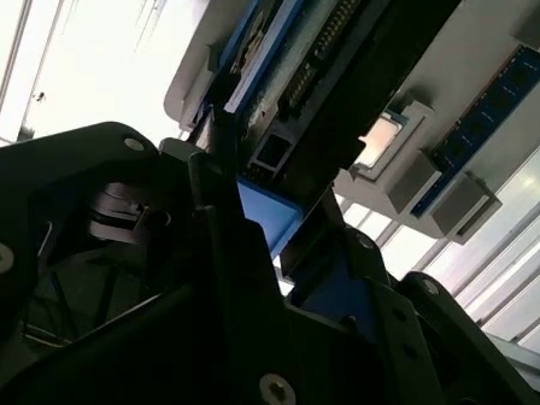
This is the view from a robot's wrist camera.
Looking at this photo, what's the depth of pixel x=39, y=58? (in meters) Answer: 0.249
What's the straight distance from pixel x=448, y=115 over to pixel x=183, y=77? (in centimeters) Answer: 15.2
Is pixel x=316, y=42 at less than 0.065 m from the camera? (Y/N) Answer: N
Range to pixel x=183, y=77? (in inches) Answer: 10.1
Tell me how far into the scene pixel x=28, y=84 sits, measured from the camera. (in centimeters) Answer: 25.6
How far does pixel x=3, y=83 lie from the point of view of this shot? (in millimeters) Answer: 254
